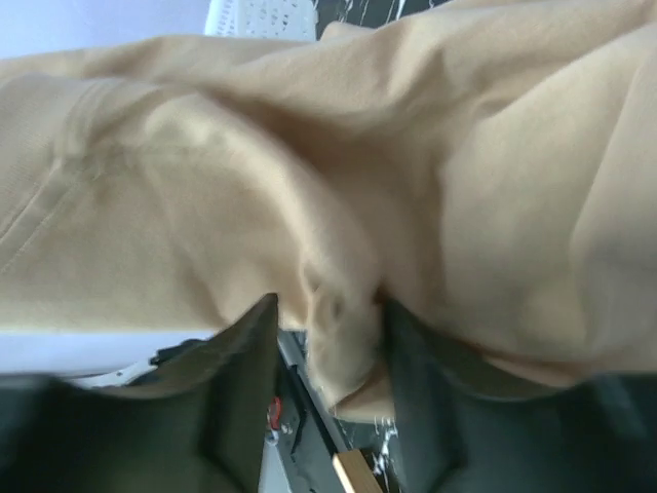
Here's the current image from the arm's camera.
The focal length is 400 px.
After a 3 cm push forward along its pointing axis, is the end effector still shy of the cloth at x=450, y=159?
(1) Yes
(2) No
2
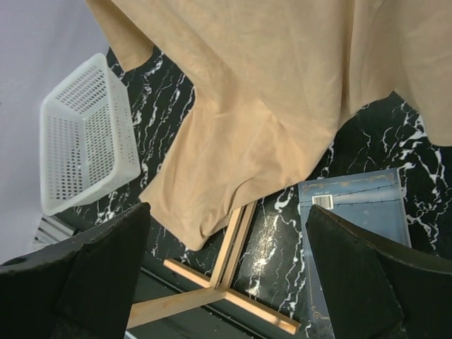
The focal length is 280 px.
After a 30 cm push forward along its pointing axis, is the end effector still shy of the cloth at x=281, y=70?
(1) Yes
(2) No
2
